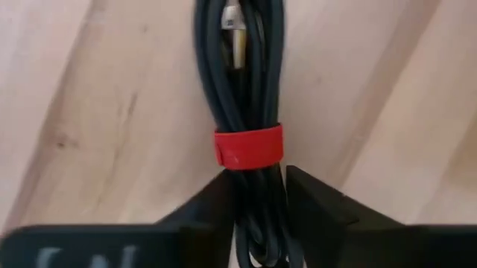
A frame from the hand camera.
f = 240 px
### How big is the gap between the gripper tips and the red strap?
~29 millimeters.

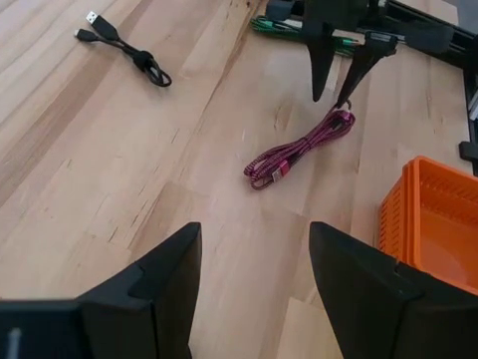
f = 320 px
### How big is the gap between the gripper tips and the orange bin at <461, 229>?
~320 millimeters.

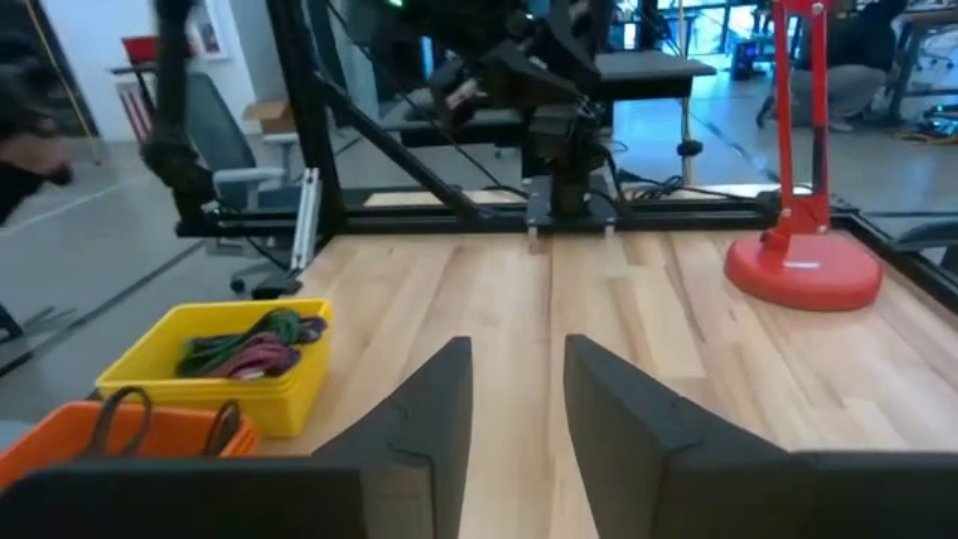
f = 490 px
### How big is the gap between the gripper tips and the yellow basket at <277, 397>?
~301 millimeters.

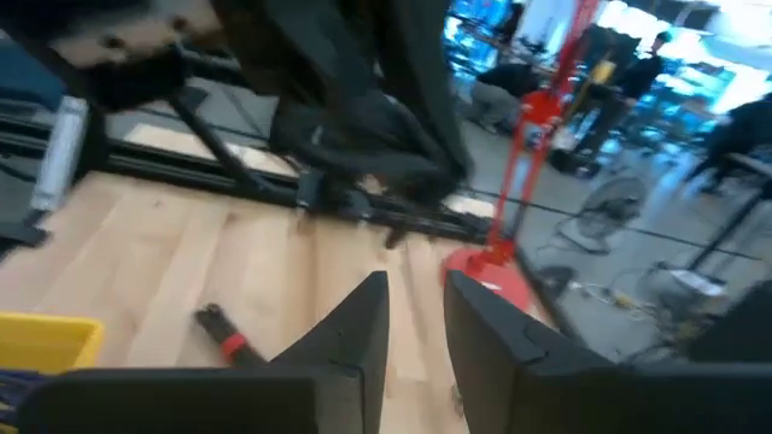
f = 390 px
### How big is the gap between the gripper tips and the yellow basket at <50, 344>?
~349 millimeters.

